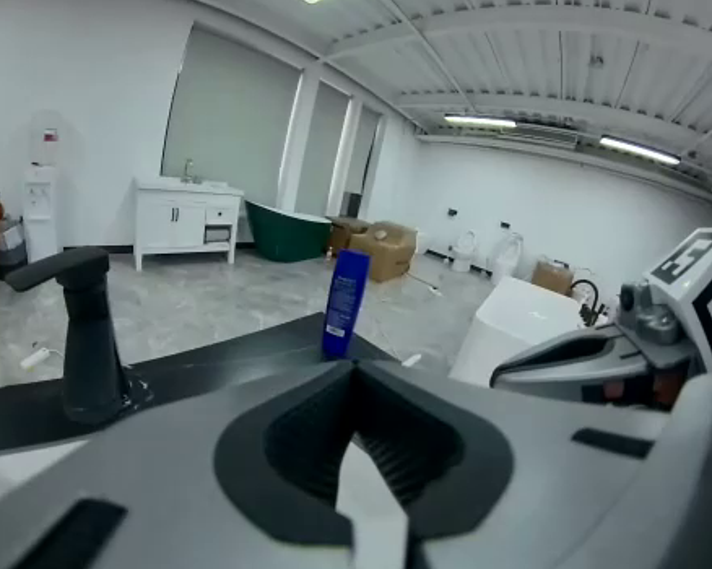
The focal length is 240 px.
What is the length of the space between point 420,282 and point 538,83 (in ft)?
9.78

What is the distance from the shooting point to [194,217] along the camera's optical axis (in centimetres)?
195.2

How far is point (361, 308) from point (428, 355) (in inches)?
28.79

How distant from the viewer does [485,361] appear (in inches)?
47.18

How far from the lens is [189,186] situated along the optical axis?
183.7cm

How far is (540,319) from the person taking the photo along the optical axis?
4.964 ft

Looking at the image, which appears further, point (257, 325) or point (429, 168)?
point (429, 168)

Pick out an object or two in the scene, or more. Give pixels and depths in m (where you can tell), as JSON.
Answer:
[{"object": "black faucet", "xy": [91, 334]}, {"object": "blue bottle", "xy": [347, 301], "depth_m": 0.409}]

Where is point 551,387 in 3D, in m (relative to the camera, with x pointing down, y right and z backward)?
(0.070, 0.124, -0.131)

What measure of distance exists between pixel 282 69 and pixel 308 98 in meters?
0.52

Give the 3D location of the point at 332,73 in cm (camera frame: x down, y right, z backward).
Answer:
(-298.4, -33.2, -271.1)

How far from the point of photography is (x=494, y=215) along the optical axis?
4.22m

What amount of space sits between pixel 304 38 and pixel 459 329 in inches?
145.30

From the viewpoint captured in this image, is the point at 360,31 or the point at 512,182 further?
the point at 512,182

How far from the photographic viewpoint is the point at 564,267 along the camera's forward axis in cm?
349.1

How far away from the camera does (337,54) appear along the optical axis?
217.2 cm

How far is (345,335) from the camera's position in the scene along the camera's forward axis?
42.8cm

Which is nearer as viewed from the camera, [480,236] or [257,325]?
[257,325]
